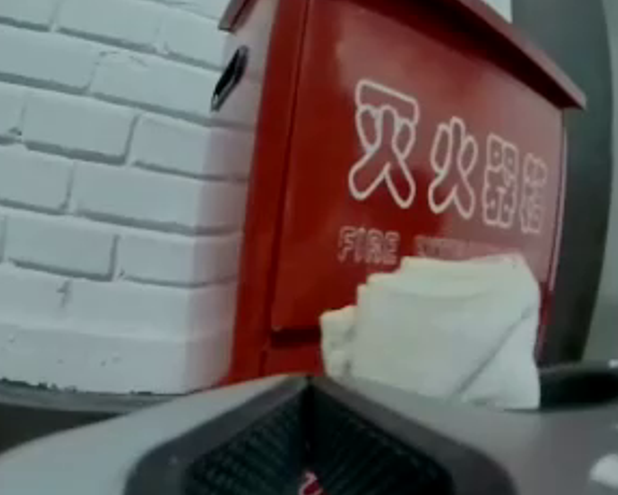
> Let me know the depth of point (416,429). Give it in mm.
That's 77 millimetres.
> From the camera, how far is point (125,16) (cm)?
30 centimetres.
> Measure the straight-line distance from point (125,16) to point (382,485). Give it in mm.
Straight line: 465 millimetres.
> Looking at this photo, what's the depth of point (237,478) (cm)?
Looks like 8 centimetres.
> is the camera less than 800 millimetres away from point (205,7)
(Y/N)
Y
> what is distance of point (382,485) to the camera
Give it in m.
That's 0.08 metres.
